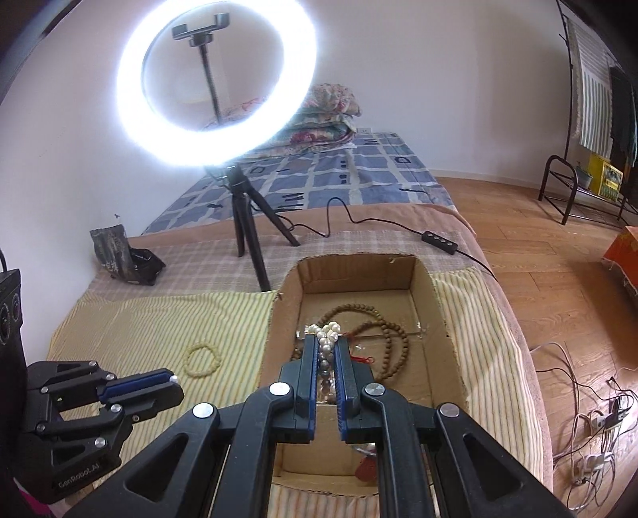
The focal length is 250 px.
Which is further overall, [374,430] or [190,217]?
[190,217]

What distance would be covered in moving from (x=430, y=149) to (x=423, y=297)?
1504mm

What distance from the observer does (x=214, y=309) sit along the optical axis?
0.359 m

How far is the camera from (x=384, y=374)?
244 mm

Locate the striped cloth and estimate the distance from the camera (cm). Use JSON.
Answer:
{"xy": [160, 319], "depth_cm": 35.6}

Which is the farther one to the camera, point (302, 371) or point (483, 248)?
point (483, 248)

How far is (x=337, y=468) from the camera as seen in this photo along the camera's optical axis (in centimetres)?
18.1

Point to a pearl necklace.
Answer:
[325, 335]

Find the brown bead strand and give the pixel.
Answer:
(393,331)

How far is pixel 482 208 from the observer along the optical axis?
3.656ft

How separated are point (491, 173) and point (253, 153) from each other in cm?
159.7

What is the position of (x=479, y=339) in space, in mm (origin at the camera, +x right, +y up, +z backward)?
(201, -79, -256)

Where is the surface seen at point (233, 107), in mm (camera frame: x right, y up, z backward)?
(-405, 780, -876)

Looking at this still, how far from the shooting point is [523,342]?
25.6 centimetres

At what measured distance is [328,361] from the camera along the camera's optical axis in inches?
4.61

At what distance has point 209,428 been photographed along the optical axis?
0.058 m

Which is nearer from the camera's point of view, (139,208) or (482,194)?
(139,208)

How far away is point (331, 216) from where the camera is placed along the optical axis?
520mm

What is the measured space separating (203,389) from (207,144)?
0.314 meters

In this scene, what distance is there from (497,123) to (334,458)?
1901 mm
